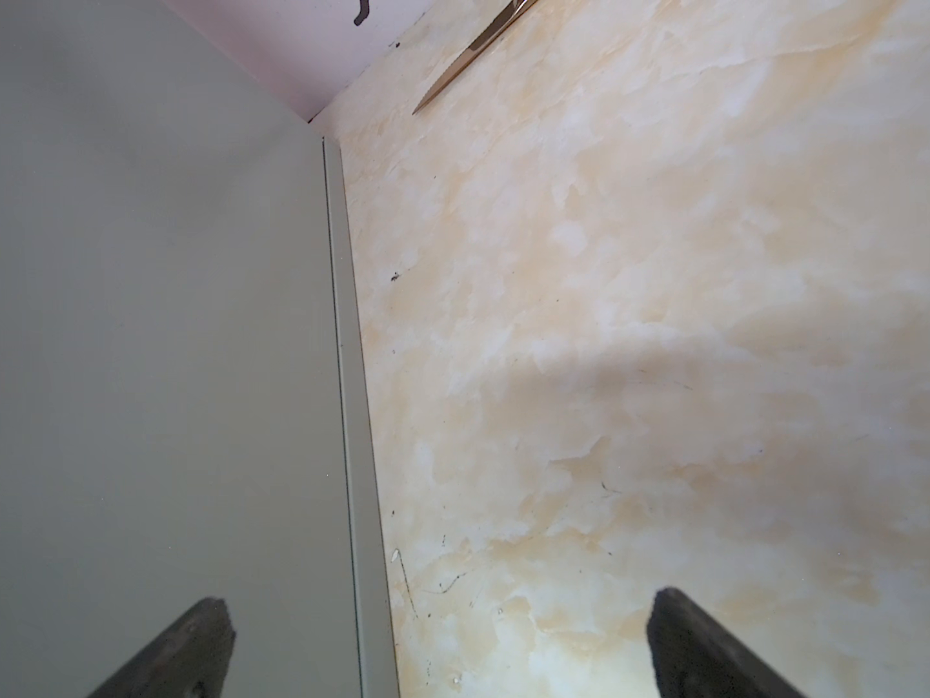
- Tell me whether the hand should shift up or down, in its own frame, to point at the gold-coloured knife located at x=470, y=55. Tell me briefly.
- The gripper should go up.
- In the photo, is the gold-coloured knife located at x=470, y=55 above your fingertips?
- Yes.
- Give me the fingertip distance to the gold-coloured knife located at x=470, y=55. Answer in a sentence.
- Measured from the fingertips, the gold-coloured knife located at x=470, y=55 is 0.373 m away.
